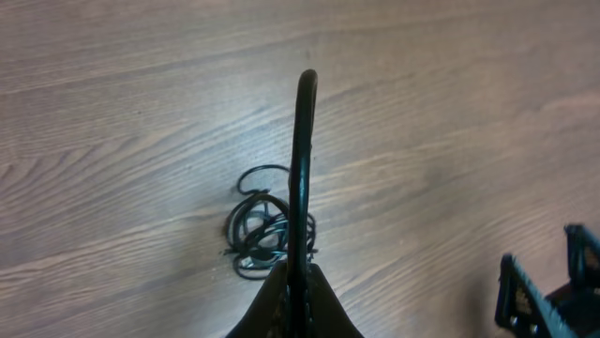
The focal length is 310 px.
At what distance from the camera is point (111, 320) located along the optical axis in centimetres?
38.1

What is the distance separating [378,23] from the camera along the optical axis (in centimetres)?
52.1

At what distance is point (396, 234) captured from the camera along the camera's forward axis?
484 mm

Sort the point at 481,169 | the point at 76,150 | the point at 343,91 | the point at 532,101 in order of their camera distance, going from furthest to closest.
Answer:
the point at 532,101 → the point at 481,169 → the point at 343,91 → the point at 76,150

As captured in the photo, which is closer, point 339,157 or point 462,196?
point 339,157

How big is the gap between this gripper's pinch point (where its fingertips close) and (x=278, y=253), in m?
0.352

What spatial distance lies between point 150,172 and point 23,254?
17.3 cm

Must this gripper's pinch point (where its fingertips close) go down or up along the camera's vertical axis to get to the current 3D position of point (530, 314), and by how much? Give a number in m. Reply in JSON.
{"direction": "down", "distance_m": 0.109}

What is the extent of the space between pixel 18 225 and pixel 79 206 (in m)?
0.068

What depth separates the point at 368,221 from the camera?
0.476 meters

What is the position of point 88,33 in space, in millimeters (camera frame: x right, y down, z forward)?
(-292, -186, 413)

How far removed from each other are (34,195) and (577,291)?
65.6 cm

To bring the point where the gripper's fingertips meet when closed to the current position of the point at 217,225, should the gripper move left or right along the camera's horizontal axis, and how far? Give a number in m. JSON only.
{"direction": "left", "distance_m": 0.115}

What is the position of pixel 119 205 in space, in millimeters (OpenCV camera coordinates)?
(-239, 47, 398)

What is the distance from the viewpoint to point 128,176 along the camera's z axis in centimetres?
40.4

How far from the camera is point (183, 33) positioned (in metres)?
0.442

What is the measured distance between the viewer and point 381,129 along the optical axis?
499mm

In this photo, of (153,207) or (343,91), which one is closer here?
(153,207)

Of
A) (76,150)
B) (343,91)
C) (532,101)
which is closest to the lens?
(76,150)

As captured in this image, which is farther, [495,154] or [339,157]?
[495,154]

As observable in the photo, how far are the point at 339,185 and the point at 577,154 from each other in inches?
19.78

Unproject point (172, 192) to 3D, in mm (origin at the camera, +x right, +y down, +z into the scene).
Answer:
(-176, 31, 415)

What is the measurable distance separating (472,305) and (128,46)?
666 mm

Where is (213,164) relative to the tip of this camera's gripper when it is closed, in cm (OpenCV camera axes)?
(-12.4, -4.0, 33.6)

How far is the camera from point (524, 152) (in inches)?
22.14

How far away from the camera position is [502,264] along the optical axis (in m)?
0.317

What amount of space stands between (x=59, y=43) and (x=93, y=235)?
0.259 m
